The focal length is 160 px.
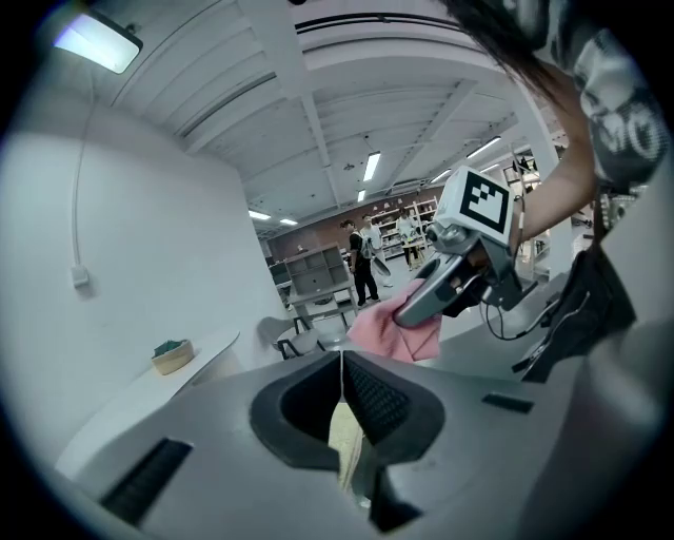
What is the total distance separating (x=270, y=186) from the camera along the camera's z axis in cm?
285.9

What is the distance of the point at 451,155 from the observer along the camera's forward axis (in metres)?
3.308

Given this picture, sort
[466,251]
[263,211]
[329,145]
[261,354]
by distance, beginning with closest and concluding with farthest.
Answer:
[466,251], [261,354], [329,145], [263,211]

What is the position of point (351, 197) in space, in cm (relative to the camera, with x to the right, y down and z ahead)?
(42.4, -233.2, 485.3)

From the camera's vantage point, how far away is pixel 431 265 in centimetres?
19.5

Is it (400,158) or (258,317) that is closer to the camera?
(258,317)

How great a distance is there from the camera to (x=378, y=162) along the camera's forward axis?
328.4cm

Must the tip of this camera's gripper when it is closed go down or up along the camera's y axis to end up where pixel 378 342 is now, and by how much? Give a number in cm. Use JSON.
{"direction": "down", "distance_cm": 3.1}

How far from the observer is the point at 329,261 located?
2.387m

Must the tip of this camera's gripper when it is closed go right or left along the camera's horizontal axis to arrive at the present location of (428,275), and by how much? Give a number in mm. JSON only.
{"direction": "right", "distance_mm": 113}

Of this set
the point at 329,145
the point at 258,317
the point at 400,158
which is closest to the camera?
the point at 258,317

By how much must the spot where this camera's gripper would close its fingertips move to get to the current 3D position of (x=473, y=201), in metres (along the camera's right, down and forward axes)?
(0.118, -0.116, 0.004)

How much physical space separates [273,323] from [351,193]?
14.261ft

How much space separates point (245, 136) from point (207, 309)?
196.4 cm

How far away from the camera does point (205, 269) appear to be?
1.111 metres

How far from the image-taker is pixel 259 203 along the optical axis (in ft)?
11.322

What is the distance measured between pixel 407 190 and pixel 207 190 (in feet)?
16.754

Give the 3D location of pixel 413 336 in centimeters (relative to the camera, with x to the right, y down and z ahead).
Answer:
(9.2, 8.2, 17.5)

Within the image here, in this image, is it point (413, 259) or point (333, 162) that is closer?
point (333, 162)

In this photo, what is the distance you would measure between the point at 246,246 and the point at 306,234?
3.073m

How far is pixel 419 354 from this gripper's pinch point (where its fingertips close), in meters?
0.123

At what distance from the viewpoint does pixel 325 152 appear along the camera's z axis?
2.115 meters

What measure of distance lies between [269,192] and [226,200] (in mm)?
1706

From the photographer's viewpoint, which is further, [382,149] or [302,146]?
[382,149]

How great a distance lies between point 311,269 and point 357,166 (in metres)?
2.618

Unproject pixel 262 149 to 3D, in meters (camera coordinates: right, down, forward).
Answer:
(-1.045, -1.673, 1.761)

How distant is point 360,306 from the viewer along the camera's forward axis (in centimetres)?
304.9
